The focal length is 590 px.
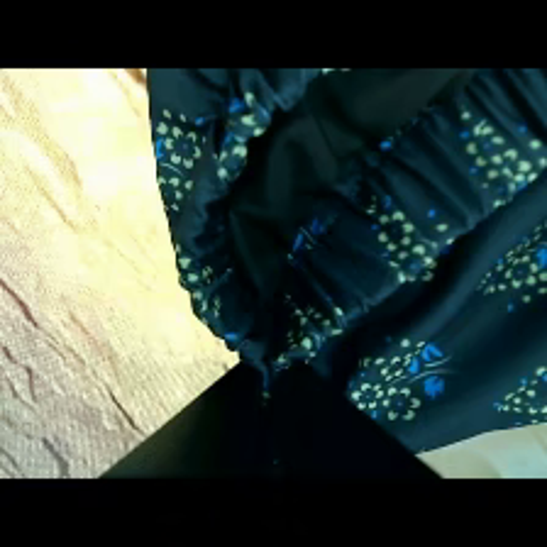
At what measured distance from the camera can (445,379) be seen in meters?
0.19

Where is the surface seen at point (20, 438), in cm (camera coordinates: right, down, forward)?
(-7.5, 5.0, 18.8)

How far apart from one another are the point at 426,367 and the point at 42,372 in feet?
0.39

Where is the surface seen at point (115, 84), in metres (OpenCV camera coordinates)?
(-0.036, -0.052, 0.153)

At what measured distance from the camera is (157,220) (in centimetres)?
16.6

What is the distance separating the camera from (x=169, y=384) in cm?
18.6

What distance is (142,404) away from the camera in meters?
0.19

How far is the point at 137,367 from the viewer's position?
7.21 inches

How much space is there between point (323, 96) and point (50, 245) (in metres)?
0.09

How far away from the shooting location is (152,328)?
179 millimetres

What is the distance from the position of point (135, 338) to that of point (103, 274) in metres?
0.02

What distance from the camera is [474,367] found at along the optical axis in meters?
0.19

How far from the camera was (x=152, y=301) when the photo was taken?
17.5 centimetres

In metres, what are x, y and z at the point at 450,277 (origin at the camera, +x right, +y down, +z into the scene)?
(0.059, -0.002, 0.178)

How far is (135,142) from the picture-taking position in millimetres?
158

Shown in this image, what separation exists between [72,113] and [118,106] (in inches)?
0.49
